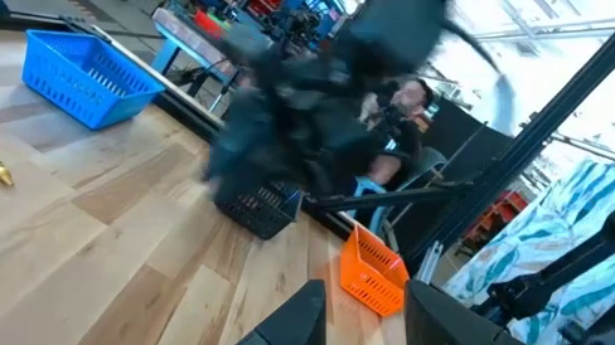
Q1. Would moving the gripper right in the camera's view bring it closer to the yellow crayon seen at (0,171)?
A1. no

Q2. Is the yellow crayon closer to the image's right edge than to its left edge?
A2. no

